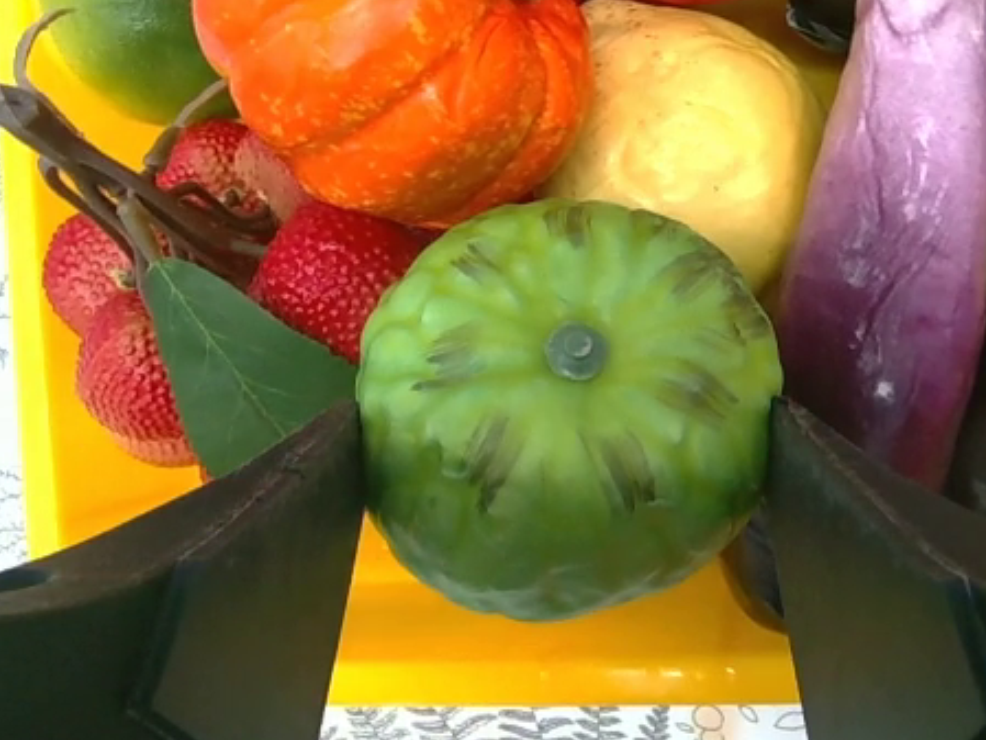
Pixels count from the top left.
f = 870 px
Prompt: To end up at the green ribbed fake fruit seen at 565,405, should the purple eggplant be nudged left or right?
Response: left

Prompt: Should the purple eggplant go down or up in the frame in order to reach the green ribbed fake fruit seen at 565,405?
Response: down

